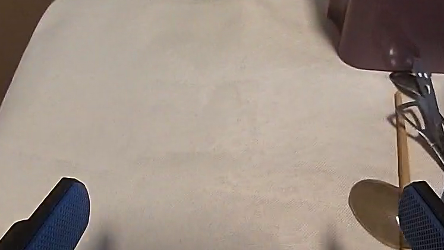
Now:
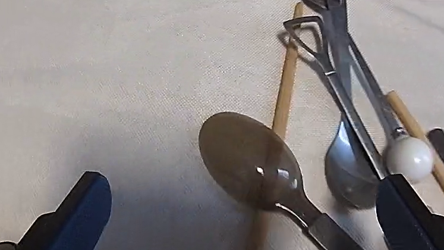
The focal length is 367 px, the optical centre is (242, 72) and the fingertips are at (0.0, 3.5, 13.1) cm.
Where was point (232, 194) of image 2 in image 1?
[380, 240]
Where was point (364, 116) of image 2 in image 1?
out of view
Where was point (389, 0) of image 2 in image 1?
out of view
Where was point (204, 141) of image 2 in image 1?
[353, 204]
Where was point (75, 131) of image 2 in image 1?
[238, 202]
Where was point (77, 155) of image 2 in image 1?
[245, 222]
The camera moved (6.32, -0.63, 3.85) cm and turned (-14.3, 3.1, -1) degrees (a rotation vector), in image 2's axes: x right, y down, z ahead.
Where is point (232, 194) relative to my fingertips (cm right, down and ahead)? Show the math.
Match in image 1: (380, 240)
Lens distortion: too large to triangulate
Estimated depth ≈ 14.4 cm
Right of the camera ≈ -0.4 cm
Down from the camera ≈ 5.0 cm
From the fingertips = (right, down, depth) - fingertips = (-0.4, 5.0, 14.4) - (0.0, 3.5, 13.1) = (-0.4, 1.5, 1.3) cm
Would closing now pinch that exact spot? maybe
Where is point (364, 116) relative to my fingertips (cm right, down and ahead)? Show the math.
Match in image 1: out of view, so can't triangulate
Estimated depth ≈ 17.0 cm
Right of the camera ≈ 5.9 cm
Down from the camera ≈ 2.1 cm
From the fingertips = (right, down, depth) - fingertips = (5.9, 2.1, 17.0) - (0.0, 3.5, 13.1) = (5.9, -1.4, 3.9) cm
Would closing now pinch that exact spot? no
